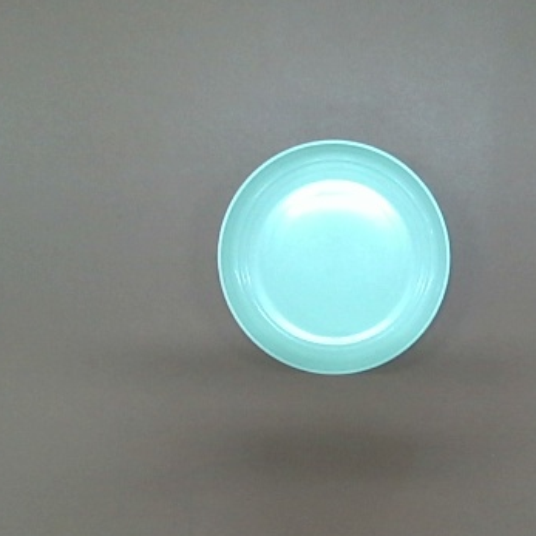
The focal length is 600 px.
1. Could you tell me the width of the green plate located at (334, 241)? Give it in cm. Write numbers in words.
Twenty centimetres.
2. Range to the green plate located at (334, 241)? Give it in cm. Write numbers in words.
Fifty-three centimetres.
